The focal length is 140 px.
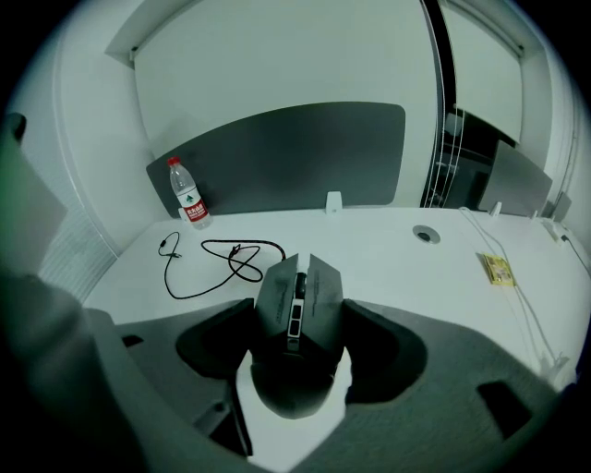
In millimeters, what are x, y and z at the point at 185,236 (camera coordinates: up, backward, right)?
(-9, -380, -357)

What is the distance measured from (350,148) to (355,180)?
0.075m

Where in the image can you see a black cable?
[235, 251]

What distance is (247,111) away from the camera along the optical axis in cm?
36.3

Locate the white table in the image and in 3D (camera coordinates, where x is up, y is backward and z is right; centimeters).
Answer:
(397, 241), at (-1.7, -24.8, 20.9)

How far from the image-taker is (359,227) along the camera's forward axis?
0.299m

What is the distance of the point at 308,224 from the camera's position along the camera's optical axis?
0.331m

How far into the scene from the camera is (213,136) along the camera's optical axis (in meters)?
0.268

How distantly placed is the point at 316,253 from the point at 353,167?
20.5 cm

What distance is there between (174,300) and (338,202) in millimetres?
424

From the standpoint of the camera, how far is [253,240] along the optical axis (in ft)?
1.027

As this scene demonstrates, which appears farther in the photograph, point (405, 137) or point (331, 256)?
point (405, 137)

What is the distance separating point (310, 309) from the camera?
9.1cm

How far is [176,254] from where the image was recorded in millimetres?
303

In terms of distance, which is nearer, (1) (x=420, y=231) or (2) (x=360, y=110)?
(2) (x=360, y=110)

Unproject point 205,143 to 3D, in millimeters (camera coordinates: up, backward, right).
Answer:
(228, -281, -230)

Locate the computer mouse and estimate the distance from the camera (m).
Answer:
(297, 314), 0.091 m

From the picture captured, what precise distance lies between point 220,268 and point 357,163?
36.9 cm

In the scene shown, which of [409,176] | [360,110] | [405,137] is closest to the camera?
[360,110]

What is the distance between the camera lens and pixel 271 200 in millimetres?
373
